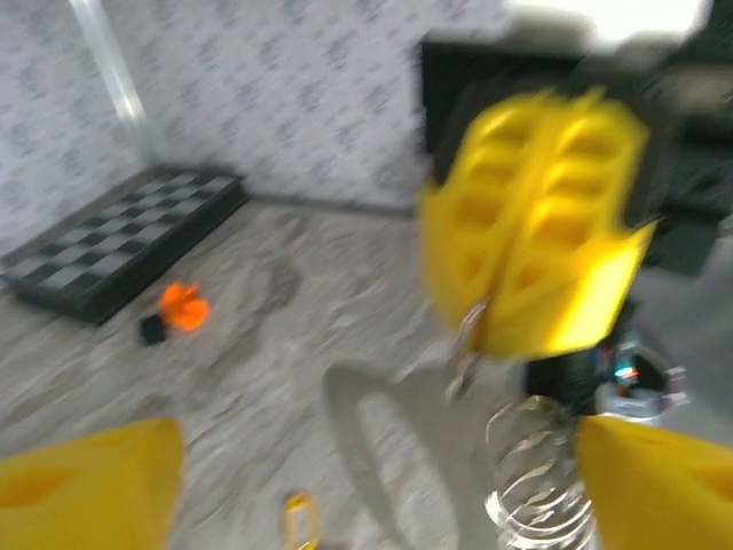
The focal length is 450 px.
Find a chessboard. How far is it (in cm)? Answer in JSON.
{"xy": [89, 272], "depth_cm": 59.7}
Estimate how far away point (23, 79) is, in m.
0.666
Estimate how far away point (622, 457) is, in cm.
7.3
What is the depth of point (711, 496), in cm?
6.5
